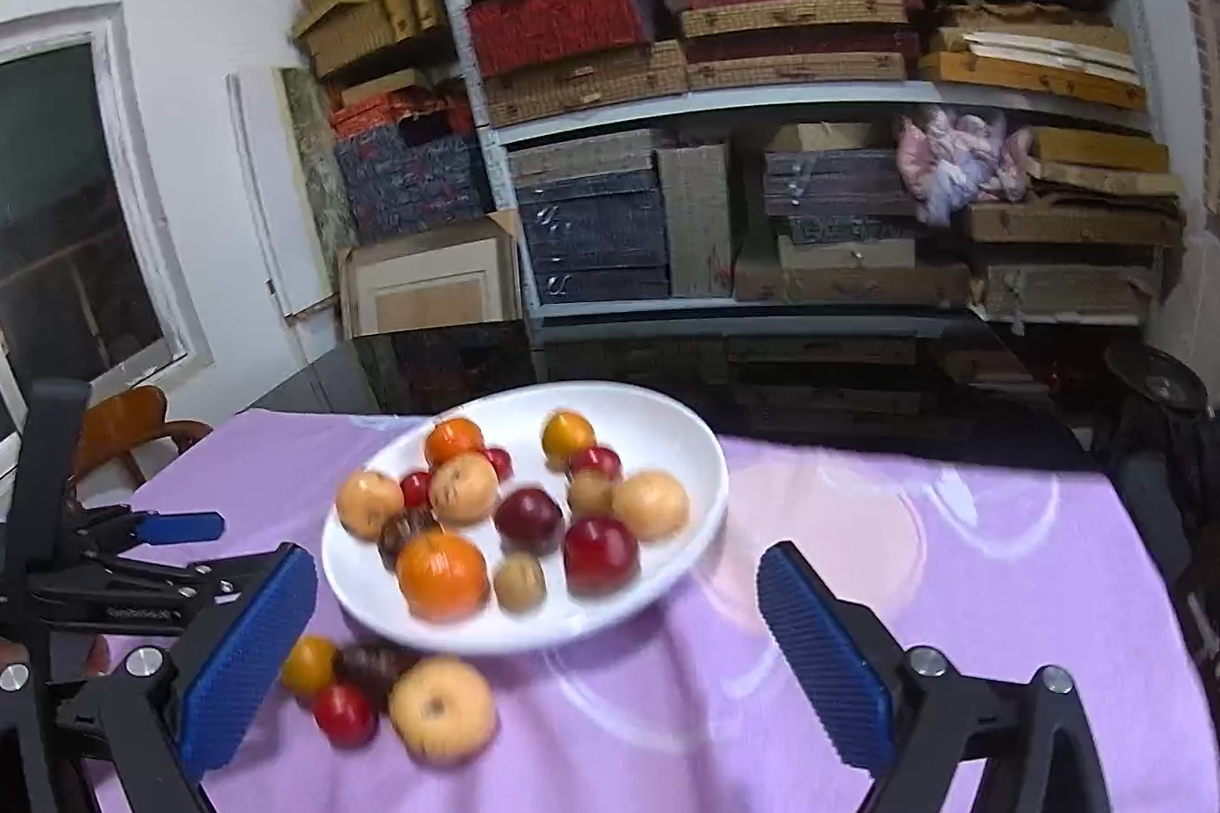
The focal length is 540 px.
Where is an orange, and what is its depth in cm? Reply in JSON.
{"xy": [444, 582], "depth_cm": 25.3}
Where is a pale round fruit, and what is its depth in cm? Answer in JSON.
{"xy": [653, 503], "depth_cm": 28.0}
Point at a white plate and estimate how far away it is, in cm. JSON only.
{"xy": [648, 427], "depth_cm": 36.6}
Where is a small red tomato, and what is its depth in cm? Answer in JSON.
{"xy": [342, 709], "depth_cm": 20.1}
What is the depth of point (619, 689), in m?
0.216
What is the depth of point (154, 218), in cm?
118.8
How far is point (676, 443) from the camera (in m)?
0.339
